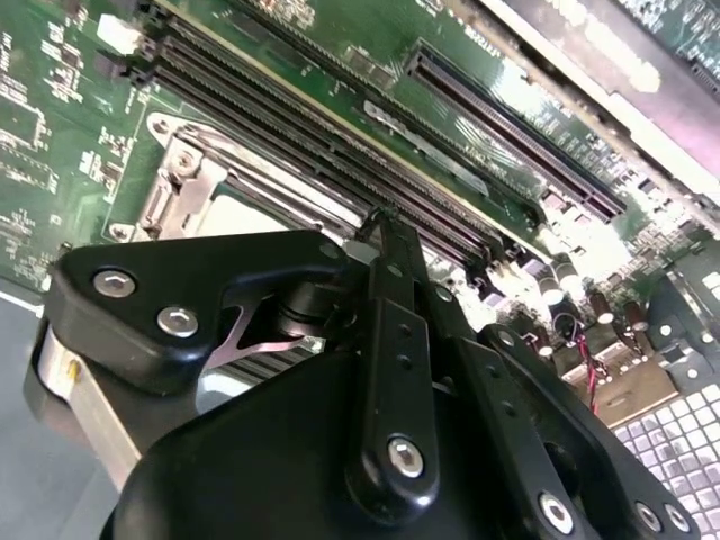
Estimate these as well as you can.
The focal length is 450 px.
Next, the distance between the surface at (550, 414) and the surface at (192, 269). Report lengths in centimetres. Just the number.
8.4
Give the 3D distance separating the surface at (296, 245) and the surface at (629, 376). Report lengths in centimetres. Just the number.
16.3
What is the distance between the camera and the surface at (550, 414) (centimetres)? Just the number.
10.1
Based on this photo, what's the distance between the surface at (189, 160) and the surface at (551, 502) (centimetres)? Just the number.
14.7
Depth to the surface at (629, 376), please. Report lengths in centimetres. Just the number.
19.0
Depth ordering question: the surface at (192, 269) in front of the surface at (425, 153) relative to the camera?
yes
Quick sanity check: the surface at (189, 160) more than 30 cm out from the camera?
no
